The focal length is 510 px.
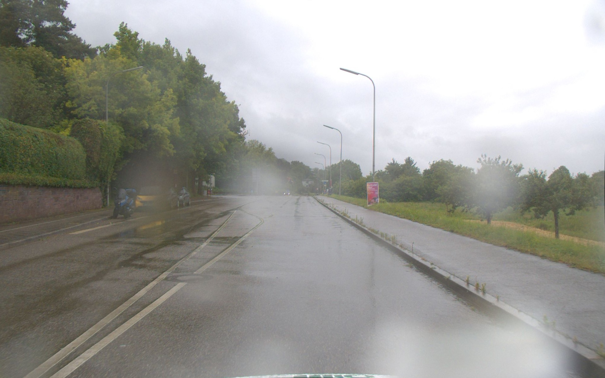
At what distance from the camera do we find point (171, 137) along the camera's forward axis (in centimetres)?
4131

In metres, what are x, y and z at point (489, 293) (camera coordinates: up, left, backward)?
(-1.42, -2.53, -7.05)

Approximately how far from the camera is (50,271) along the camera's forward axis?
29.3 ft

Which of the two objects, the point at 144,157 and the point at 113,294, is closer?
the point at 113,294

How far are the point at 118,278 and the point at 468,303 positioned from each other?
5482 millimetres

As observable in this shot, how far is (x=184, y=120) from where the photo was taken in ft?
150

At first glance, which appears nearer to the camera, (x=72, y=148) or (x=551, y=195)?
(x=72, y=148)

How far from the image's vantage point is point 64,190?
24832 millimetres

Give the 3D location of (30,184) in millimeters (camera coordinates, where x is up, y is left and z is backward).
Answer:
(40, 10757, -19769)

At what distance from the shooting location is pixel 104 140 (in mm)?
29522

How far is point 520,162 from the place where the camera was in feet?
144

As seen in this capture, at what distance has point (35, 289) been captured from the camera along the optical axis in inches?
292

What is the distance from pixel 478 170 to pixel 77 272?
44182 mm

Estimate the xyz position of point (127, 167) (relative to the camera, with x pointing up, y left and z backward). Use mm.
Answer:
(1623, 16223, -45803)

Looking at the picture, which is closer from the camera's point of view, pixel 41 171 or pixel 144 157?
pixel 41 171

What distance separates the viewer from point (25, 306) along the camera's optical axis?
6457mm

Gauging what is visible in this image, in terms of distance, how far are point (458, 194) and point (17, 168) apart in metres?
36.6

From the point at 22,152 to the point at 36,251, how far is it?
9449 millimetres

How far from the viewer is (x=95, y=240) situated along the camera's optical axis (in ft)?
46.6

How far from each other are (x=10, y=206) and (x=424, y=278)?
15966mm

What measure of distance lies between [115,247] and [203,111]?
1596 inches

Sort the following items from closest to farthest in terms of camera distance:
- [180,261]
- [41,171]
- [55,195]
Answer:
[180,261]
[41,171]
[55,195]

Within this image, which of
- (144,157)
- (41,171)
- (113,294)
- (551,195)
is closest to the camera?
(113,294)
